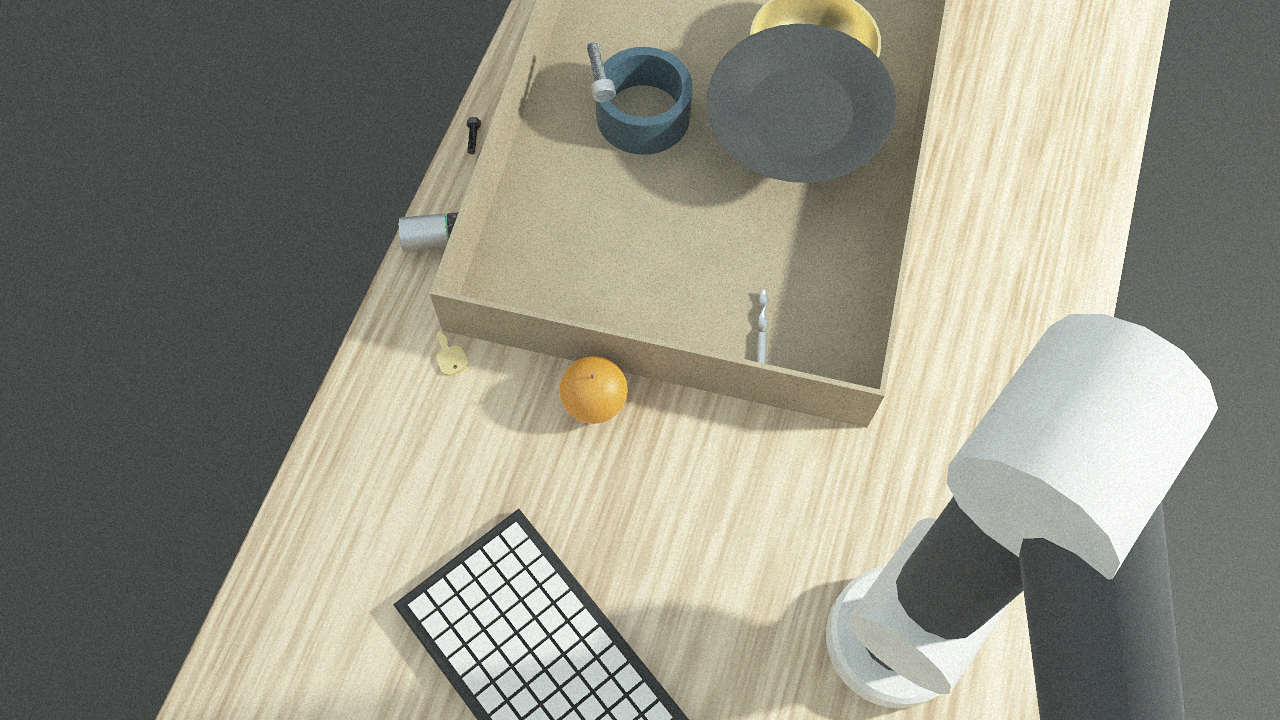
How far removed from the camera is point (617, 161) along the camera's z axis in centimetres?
110.9

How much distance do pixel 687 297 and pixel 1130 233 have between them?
1.144 meters

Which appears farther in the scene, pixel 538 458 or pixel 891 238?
pixel 891 238

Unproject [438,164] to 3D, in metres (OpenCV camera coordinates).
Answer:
(-0.202, -0.196, 1.109)

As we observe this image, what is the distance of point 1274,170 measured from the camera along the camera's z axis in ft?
6.307

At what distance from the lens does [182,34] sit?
2023mm

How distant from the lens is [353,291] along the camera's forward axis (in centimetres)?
181.0

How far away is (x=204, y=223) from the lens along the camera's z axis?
73.22 inches

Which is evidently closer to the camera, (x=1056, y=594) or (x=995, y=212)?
(x=1056, y=594)

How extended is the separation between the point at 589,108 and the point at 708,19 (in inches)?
6.73

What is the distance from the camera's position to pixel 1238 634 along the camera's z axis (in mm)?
1594

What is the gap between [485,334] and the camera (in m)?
1.017

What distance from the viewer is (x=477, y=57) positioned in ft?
6.587

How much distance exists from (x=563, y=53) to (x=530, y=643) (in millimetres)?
612

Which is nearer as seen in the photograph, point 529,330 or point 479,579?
point 479,579

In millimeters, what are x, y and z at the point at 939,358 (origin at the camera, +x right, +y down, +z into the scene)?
(277, -1, 1026)

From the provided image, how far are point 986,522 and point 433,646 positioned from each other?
0.524 meters
